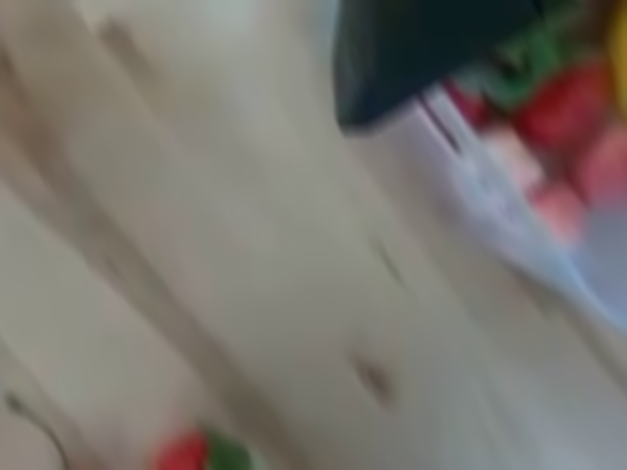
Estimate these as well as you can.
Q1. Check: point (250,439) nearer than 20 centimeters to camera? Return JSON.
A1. {"answer": false}

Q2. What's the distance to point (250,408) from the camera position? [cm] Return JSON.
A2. {"answer_cm": 29.7}

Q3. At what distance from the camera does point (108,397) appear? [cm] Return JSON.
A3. {"answer_cm": 28.6}

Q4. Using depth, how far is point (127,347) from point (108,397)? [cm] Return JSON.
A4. {"answer_cm": 1.9}

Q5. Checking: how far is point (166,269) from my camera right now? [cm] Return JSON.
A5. {"answer_cm": 28.6}

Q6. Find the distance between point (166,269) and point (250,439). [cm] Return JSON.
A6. {"answer_cm": 6.7}

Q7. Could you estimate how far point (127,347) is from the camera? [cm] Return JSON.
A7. {"answer_cm": 28.6}

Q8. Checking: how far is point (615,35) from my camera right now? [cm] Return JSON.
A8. {"answer_cm": 28.4}

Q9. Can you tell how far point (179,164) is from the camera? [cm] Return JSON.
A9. {"answer_cm": 28.3}

